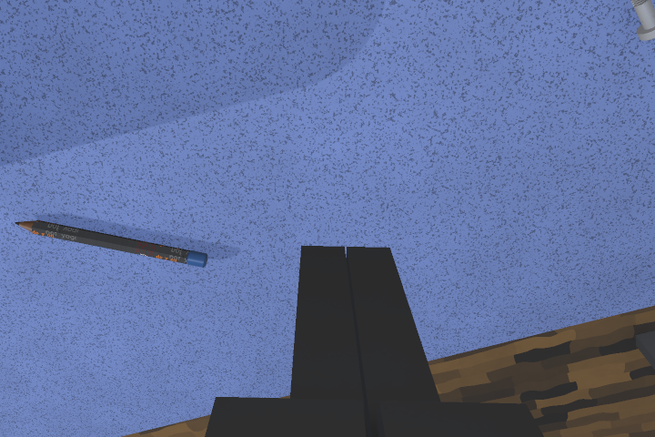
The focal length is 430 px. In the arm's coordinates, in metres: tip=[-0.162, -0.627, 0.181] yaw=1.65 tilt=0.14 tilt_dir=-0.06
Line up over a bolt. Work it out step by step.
Bolt: at (649, 20)
Where the gripper would land: (337, 133)
Error right in the image: about 0.131 m
Error up in the image: about 0.059 m
Image right, in the arm's axes = (cos(yaw), sin(yaw)) = (cos(1.65), sin(1.65)) = (-0.079, 0.997)
Image up, in the arm's axes = (-sin(yaw), cos(yaw)) = (-0.997, -0.079)
Move = error right * image right + error up * image up = 0.131 * (-0.079, 0.997) + 0.059 * (-0.997, -0.079) = (-0.069, 0.126) m
Target = tip + move = (-0.162, -0.627) + (-0.069, 0.126) = (-0.231, -0.501) m
Length of the move = sqrt((-0.069)^2 + 0.126^2) = 0.144 m
Lined up before the move (within 0.02 m)? 0.144 >= 0.02, so no
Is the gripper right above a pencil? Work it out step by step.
Pencil: at (115, 242)
Where the gripper would land: (337, 133)
Error right in the image: about -0.130 m
Error up in the image: about -0.070 m
Image right, in the arm's axes = (cos(yaw), sin(yaw)) = (cos(1.65), sin(1.65)) = (-0.079, 0.997)
Image up, in the arm's axes = (-sin(yaw), cos(yaw)) = (-0.997, -0.079)
Move = error right * image right + error up * image up = -0.130 * (-0.079, 0.997) + (-0.070) * (-0.997, -0.079) = (0.080, -0.124) m
Target = tip + move = (-0.162, -0.627) + (0.080, -0.124) = (-0.082, -0.751) m
Length of the move = sqrt(0.080^2 + (-0.124)^2) = 0.148 m
Lined up (within 0.02 m)? 0.148 >= 0.02, so no
